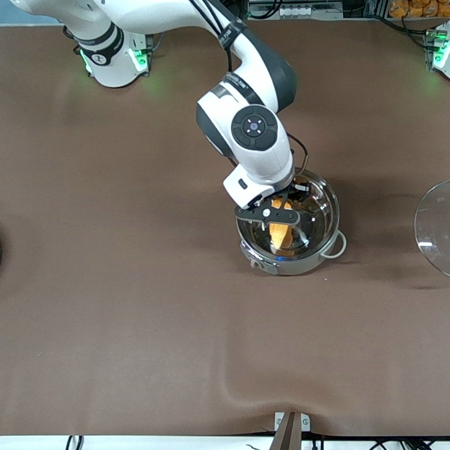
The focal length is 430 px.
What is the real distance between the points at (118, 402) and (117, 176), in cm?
57.9
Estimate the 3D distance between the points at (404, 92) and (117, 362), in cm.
105.7
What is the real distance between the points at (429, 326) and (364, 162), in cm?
45.9
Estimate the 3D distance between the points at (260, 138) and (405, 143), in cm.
70.0
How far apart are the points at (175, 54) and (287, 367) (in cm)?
97.7
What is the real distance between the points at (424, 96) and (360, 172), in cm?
32.0
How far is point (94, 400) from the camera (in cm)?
98.1
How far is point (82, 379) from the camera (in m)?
1.00
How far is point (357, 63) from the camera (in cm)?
129.0
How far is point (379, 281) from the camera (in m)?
1.06
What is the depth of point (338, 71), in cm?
127.6
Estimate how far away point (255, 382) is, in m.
0.98
